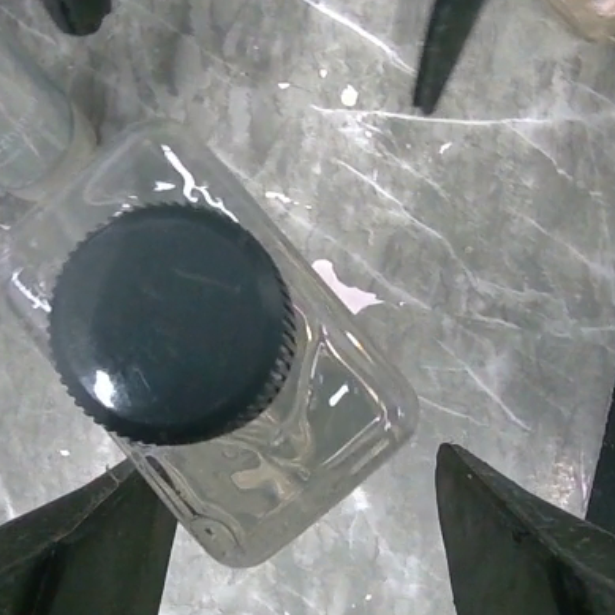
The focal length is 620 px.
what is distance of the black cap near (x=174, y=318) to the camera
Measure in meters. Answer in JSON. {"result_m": 0.085}
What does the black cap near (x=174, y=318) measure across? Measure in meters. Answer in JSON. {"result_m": 0.033}
